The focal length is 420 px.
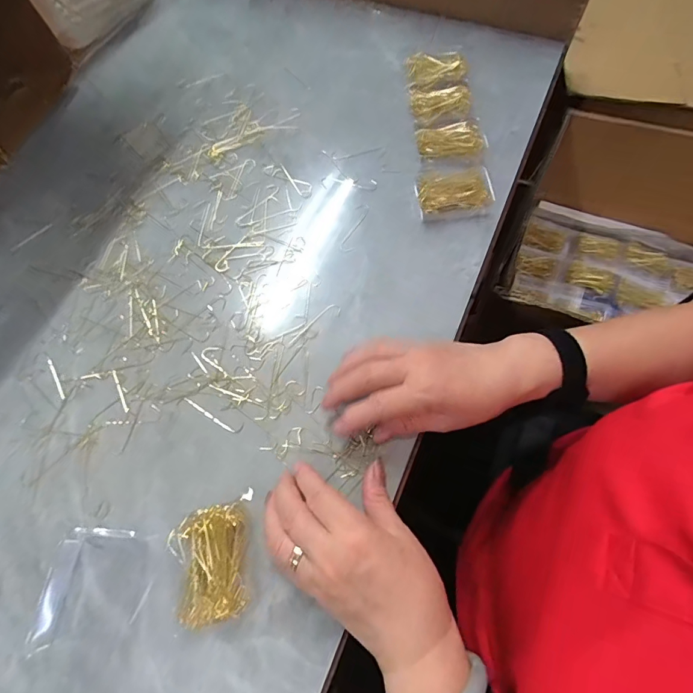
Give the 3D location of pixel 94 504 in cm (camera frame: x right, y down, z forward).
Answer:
(-19.7, 12.2, 35.3)

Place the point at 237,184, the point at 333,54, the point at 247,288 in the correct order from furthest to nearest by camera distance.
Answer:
the point at 333,54
the point at 237,184
the point at 247,288

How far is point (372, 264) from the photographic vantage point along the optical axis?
42.1cm

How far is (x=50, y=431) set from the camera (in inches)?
14.93

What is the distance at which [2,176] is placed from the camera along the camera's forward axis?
1.656 ft

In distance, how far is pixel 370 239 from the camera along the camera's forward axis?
1.416 ft

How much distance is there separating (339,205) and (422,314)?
159mm

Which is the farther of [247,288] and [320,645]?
[247,288]

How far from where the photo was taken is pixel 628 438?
245 millimetres

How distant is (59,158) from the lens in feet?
1.69

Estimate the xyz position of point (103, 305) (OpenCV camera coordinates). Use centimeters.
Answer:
(-23.6, -4.2, 42.6)

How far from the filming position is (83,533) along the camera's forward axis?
34.5 centimetres

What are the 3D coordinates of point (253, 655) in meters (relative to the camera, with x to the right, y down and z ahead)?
(-0.062, 0.210, 0.307)

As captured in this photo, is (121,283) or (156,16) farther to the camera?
(156,16)

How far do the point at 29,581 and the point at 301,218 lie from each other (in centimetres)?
37.9

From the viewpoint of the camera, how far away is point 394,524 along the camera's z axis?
0.30 meters

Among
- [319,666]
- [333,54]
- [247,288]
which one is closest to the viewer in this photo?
[319,666]

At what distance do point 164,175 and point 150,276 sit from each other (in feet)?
0.45

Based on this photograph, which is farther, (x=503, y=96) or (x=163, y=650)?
(x=503, y=96)

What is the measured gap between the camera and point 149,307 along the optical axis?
419 mm

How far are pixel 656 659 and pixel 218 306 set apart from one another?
15.16 inches

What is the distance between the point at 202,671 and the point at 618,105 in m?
0.80

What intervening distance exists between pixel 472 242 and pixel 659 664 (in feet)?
1.11
